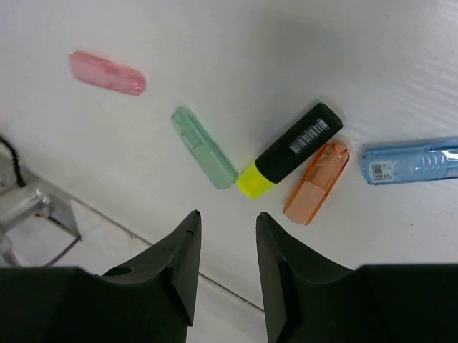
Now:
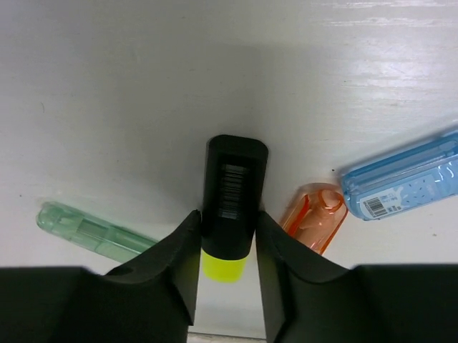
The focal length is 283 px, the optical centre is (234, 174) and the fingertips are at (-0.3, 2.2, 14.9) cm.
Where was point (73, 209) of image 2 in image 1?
[193, 118]
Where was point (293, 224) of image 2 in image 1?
[314, 161]
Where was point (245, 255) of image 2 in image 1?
[277, 181]
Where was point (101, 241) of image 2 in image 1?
[201, 143]
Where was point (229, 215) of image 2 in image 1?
[294, 149]
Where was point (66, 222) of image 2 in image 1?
[186, 124]
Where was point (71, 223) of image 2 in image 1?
[188, 126]
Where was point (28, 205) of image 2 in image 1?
[171, 105]
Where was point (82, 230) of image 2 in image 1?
[193, 132]
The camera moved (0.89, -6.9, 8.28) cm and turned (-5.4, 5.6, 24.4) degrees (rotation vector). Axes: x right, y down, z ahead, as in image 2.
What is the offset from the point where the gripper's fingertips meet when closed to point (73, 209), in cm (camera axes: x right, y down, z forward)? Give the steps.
Same point in image 1: (193, 118)
Lens distortion: small
With the camera's turn undone = (193, 118) rotated by (5.4, -5.6, -24.4) degrees = (138, 118)
Shift in y = 118 − 209 = -91 px
Pixels from centre = 118 − 174 = -56 px
Depth = (focal length × move down − pixels from centre × move ahead) / shift = (283 × (-6.9) − (-56) × 8.28) / (-91) = (-1952.7 − (-463.68)) / (-91) = -1489.02 / (-91) = 16.4 cm
Right of the camera = (x − centre x) × depth / focal length = (73 − 234) × 16.4 / 283 = -9.3 cm
Down from the camera = (y − centre y) × depth / focal length = (209 − 174) × 16.4 / 283 = 2.0 cm
From the fingertips = (right, down, depth) − fingertips = (-9.3, 2.0, 16.4) − (-0.3, 2.2, 14.9) = (-9.0, -0.2, 1.5) cm
Would the fingertips close on that exact spot? no
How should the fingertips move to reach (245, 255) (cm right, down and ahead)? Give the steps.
Same point in image 1: (277, 181)
Lens distortion: small
With the camera's turn undone = (277, 181) rotated by (5.4, -5.6, -24.4) degrees = (243, 143)
Shift in y = 143 − 255 = -112 px
Pixels from centre = 143 − 174 = -31 px
Depth = (focal length × move down − pixels from centre × move ahead) / shift = (283 × (-6.9) − (-31) × 8.28) / (-112) = (-1952.7 − (-256.68)) / (-112) = -1696.02 / (-112) = 15.1 cm
Right of the camera = (x − centre x) × depth / focal length = (245 − 234) × 15.1 / 283 = 0.6 cm
Down from the camera = (y − centre y) × depth / focal length = (255 − 174) × 15.1 / 283 = 4.3 cm
From the fingertips = (right, down, depth) − fingertips = (0.6, 4.3, 15.1) − (-0.3, 2.2, 14.9) = (0.9, 2.1, 0.2) cm
Would the fingertips close on that exact spot? maybe
